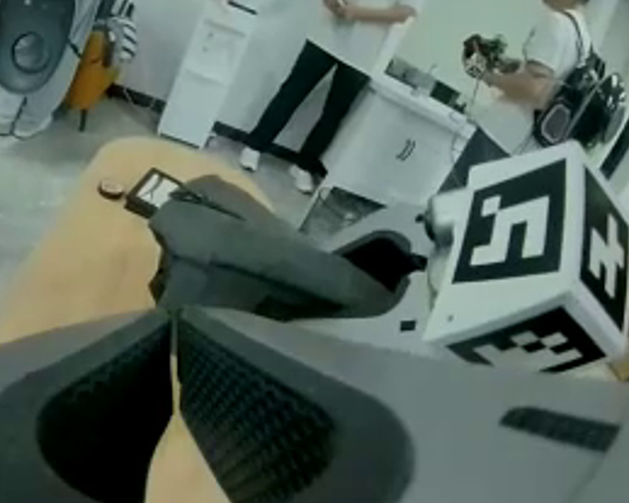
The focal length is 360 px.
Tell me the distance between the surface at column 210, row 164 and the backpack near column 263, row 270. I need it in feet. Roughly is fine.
3 ft

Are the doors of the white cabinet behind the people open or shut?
The cabinet doors are shut.

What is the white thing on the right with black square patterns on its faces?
A cube with fiducial markers

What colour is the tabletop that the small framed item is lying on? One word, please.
Tan

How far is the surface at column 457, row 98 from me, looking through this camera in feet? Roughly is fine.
9 ft

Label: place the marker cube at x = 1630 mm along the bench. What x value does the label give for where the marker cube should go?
The label gives an x value of 1630 mm.

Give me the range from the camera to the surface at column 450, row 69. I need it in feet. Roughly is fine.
8 ft

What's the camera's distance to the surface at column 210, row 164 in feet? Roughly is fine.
3 ft

